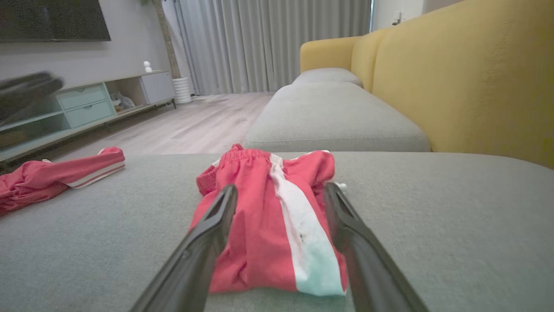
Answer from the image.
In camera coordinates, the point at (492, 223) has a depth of 8.7 inches.
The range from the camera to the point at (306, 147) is 24.3 inches.
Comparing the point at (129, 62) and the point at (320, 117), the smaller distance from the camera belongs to the point at (320, 117).
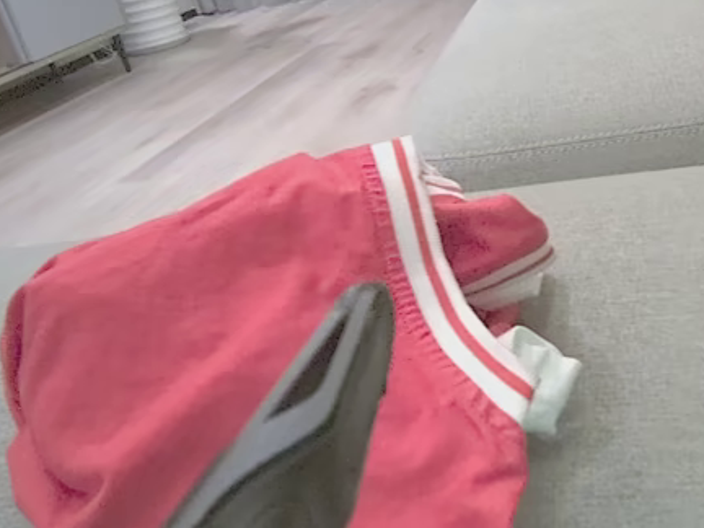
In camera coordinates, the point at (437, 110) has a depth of 28.0 inches.
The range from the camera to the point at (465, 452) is 8.0 inches.
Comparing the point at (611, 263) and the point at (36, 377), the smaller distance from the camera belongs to the point at (36, 377).
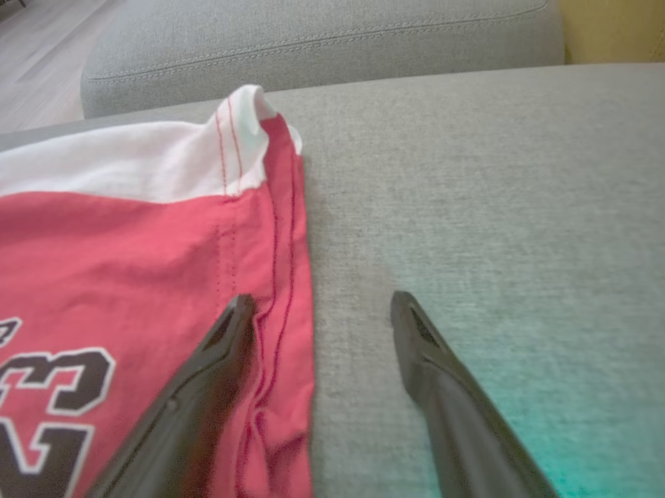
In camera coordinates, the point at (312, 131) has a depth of 6.5 inches.
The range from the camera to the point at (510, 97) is 6.7 inches.
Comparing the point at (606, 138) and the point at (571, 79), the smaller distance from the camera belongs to the point at (606, 138).
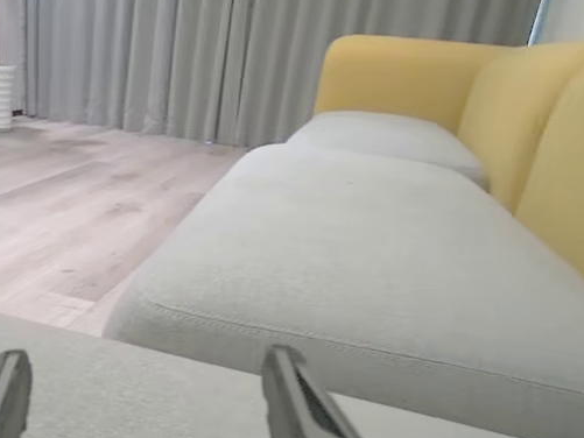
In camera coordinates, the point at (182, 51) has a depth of 143.8 inches.
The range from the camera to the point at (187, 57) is 143.8 inches.
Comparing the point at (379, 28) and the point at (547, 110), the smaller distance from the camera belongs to the point at (547, 110).
